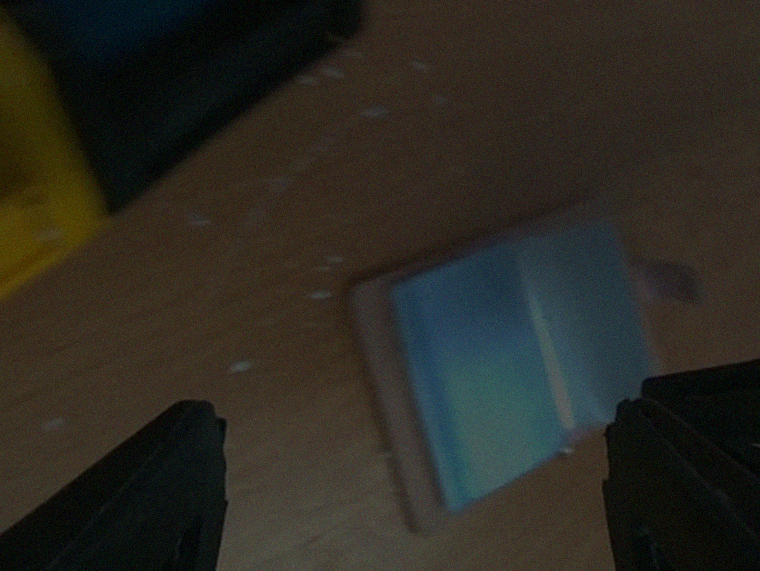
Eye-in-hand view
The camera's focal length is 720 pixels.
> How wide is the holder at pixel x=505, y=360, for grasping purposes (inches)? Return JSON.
{"result_in": 3.9}
